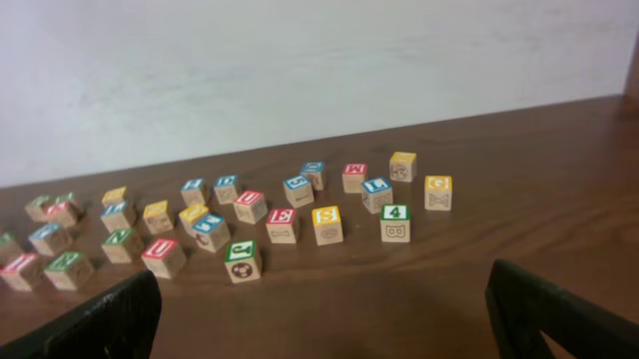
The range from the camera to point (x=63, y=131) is 24.1 inches.
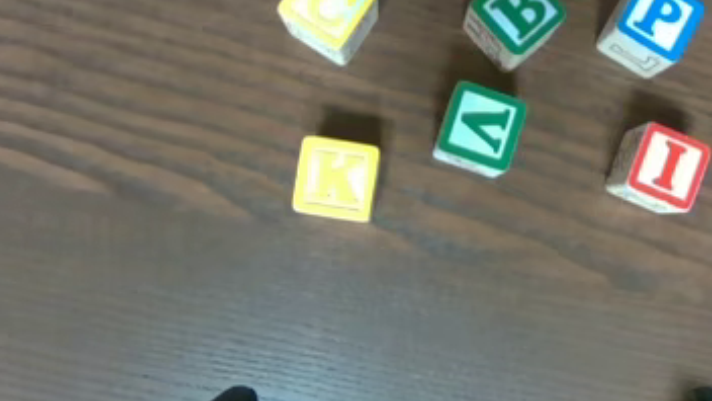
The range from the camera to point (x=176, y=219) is 11.7 inches.
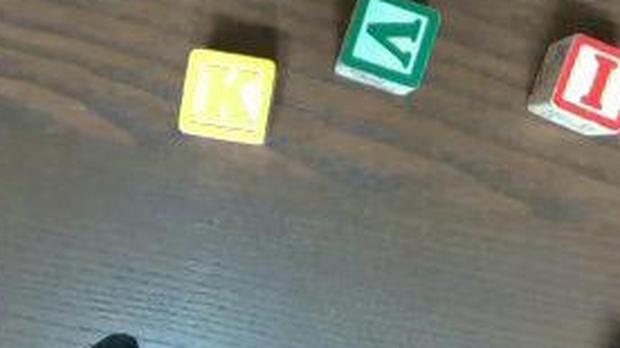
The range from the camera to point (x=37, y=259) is 11.4 inches.
